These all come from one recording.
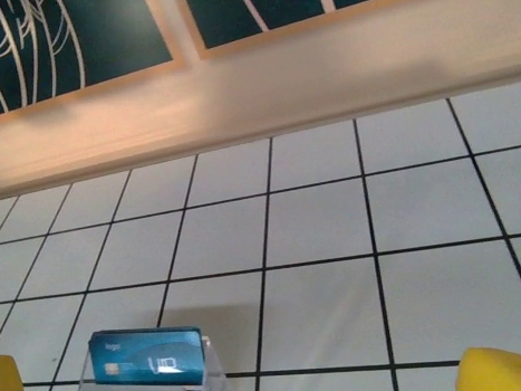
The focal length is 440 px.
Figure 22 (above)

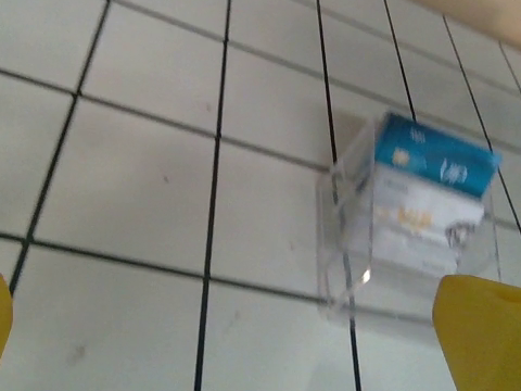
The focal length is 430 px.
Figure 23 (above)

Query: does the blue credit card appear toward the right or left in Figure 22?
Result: Left
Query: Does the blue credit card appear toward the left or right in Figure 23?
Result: Right
